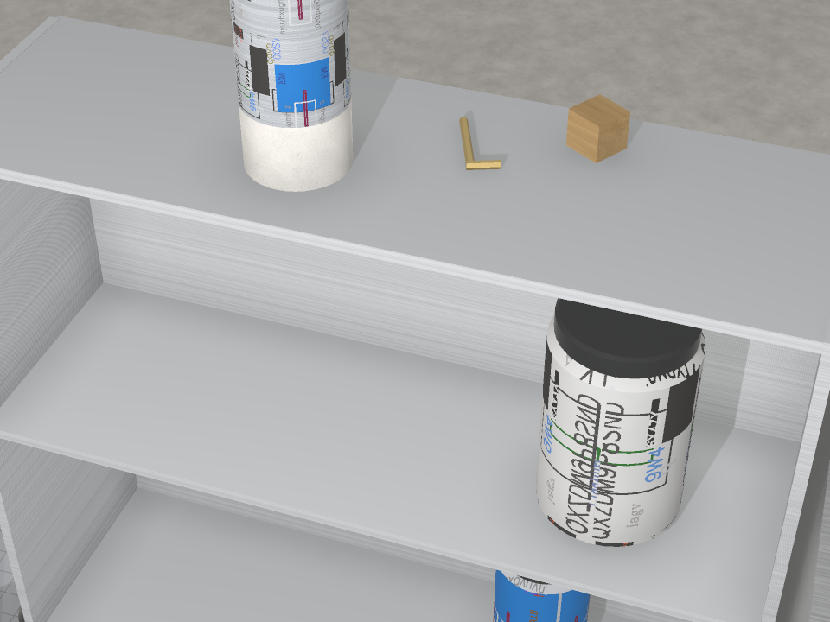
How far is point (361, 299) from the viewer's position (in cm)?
100.9

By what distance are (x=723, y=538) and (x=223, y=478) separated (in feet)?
1.005

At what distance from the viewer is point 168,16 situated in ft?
13.602

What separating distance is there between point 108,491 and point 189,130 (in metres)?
0.414

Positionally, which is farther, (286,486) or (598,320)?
(286,486)

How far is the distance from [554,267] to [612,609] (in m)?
0.444

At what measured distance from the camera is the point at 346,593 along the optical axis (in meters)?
1.134

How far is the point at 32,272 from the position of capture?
3.233ft

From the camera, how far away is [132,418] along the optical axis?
97.4cm

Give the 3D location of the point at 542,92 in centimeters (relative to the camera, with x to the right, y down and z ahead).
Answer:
(32.6, -55.9, 383.6)

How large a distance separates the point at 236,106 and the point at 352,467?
0.236 metres

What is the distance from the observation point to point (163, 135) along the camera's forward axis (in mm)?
846

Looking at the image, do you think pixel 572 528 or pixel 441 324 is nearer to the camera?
pixel 572 528

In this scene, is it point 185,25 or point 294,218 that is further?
point 185,25

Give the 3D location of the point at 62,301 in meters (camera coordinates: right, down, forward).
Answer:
(-0.242, -0.006, 1.033)

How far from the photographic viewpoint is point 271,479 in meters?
0.932

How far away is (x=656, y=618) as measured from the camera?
1.105 meters
